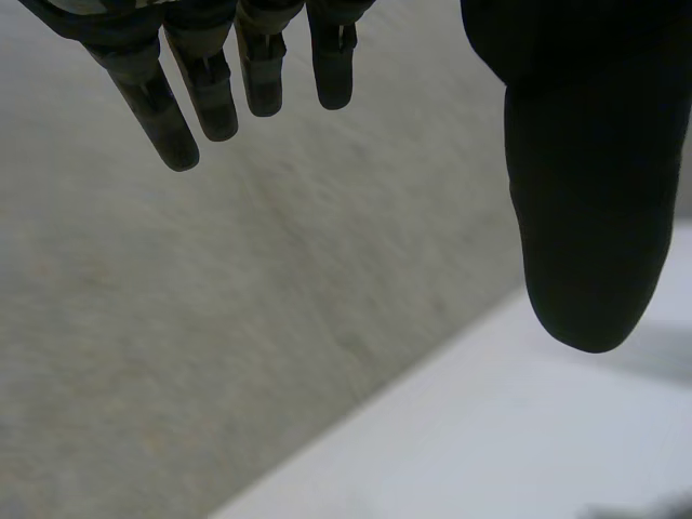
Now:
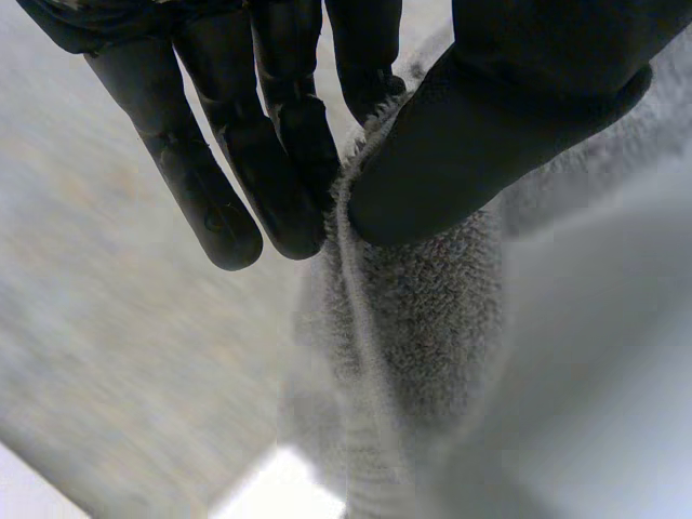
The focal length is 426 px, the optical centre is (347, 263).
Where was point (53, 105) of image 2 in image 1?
[52, 194]
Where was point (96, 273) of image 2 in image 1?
[49, 351]
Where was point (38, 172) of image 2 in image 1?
[20, 250]
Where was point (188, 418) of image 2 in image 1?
[99, 504]
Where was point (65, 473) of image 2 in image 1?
out of view
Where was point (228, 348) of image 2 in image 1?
[155, 442]
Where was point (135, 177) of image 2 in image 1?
[110, 271]
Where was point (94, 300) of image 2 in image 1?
[39, 376]
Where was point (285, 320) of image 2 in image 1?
[215, 424]
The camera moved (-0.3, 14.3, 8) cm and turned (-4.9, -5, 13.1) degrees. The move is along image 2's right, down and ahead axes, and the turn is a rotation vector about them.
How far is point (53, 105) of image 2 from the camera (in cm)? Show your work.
Same point in image 1: (52, 194)
Lens distortion: small
With the camera's turn undone = (52, 194) rotated by (4.9, 5, -13.1) degrees = (90, 223)
Disparity in y = 223 - 105 = 118 px
Pixels from centre = 223 - 263 = -40 px
Depth = (focal length * move down - pixels from centre * move ahead) / disparity = (426 * 14.3 - (-40) * 8) / 118 = (6091.8 - (-320)) / 118 = 6411.8 / 118 = 54.3 cm
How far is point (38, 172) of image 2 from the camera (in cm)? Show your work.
Same point in image 1: (20, 250)
Lens distortion: small
With the camera's turn undone = (20, 250) rotated by (4.9, 5, -13.1) degrees = (77, 282)
Disparity in y = 282 - 172 = 110 px
Pixels from centre = 282 - 263 = 19 px
Depth = (focal length * move down - pixels from centre * move ahead) / disparity = (426 * 14.3 - 19 * 8) / 110 = (6091.8 - 152) / 110 = 5939.8 / 110 = 54.0 cm
